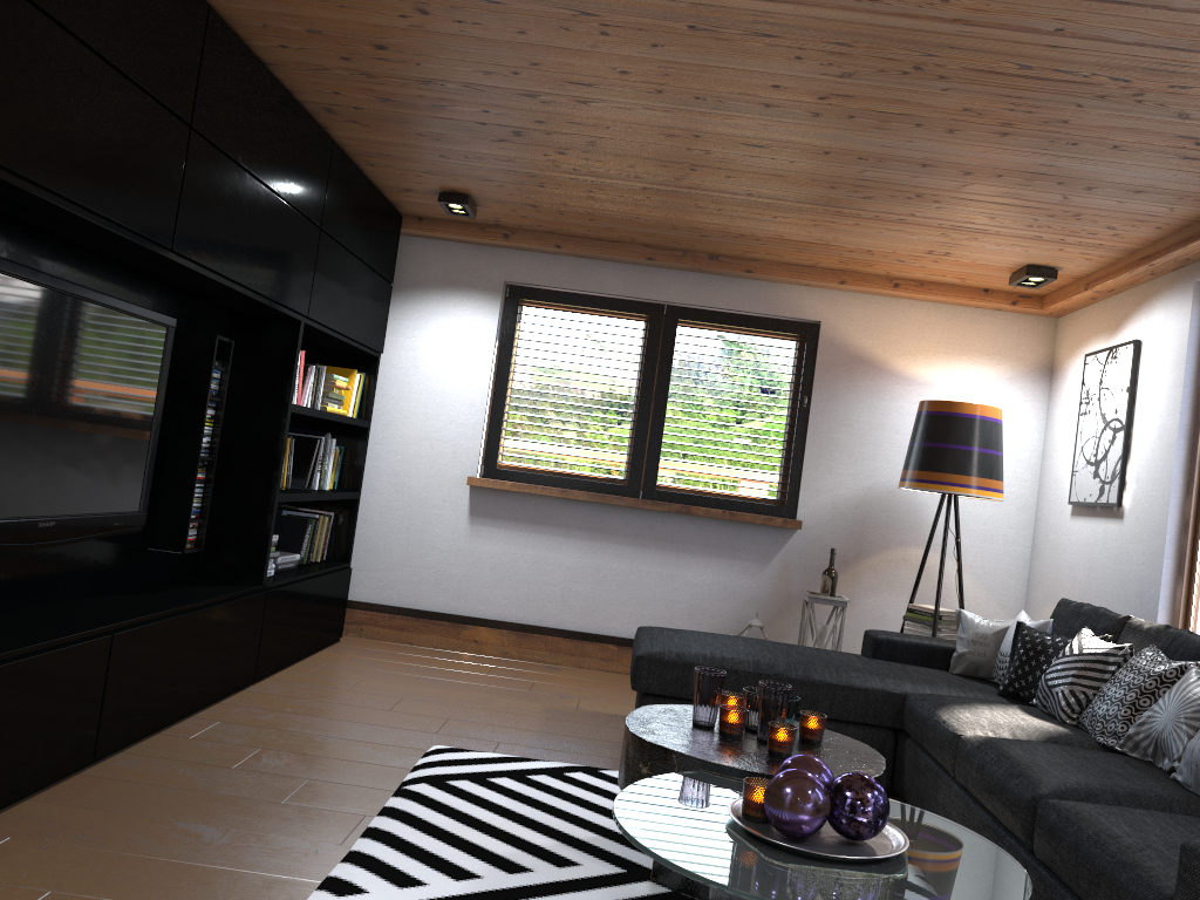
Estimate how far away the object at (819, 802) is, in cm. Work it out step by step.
Edge pixels: (763, 796), (888, 797)
Physical span ≈ 27.6 cm
Span in the image = sqrt((888 - 763)^2 + (797 - 796)^2) = 125 px
Focal length ≈ 1040 px
Distance from the camera = focal length * physical span / span in the image = 1040 * 27.6 / 125 = 229.6 cm
